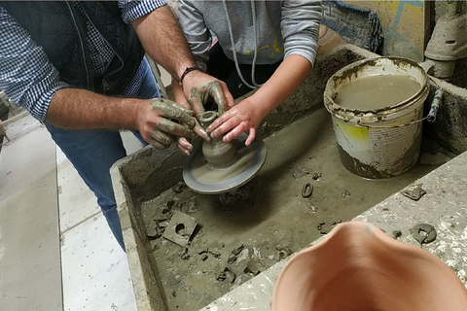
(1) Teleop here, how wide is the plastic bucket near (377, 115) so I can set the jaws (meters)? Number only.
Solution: 0.28
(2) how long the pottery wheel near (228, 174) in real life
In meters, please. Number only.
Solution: 0.24
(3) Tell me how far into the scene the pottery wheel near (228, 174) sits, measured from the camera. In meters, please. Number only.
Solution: 1.59
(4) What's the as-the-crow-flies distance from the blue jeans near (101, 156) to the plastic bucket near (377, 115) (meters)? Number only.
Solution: 0.90
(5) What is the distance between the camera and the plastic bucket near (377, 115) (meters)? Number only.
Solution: 1.51
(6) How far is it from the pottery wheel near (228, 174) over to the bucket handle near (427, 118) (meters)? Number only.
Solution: 0.57
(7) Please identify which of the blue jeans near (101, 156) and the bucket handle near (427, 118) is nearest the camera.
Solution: bucket handle
